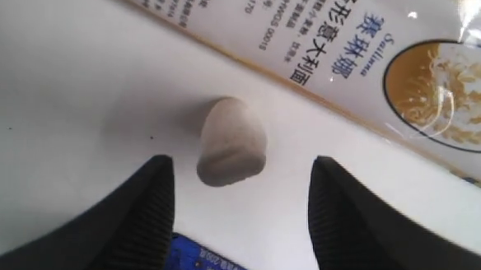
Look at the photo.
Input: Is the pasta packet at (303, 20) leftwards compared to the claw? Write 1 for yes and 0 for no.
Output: 0
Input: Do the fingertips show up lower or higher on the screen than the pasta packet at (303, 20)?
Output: lower
